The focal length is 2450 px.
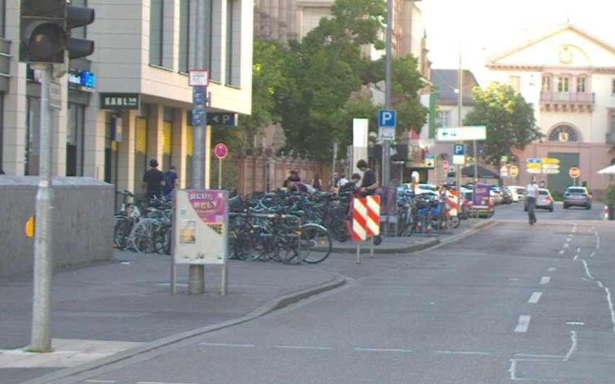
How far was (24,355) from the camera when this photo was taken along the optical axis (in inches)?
819

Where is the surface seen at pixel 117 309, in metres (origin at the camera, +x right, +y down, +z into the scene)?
(-2.19, 1.35, 28.29)

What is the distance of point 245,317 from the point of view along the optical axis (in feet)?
91.0

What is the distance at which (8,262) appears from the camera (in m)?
31.8

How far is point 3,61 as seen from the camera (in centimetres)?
5786

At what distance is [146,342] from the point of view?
23130 mm

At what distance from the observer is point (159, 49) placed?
71.8 m

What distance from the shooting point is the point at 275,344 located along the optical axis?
23.8m

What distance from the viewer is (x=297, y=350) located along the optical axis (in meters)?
23.2

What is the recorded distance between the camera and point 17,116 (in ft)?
204

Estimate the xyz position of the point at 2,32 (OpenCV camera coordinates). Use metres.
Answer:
(-7.19, -3.74, 57.82)
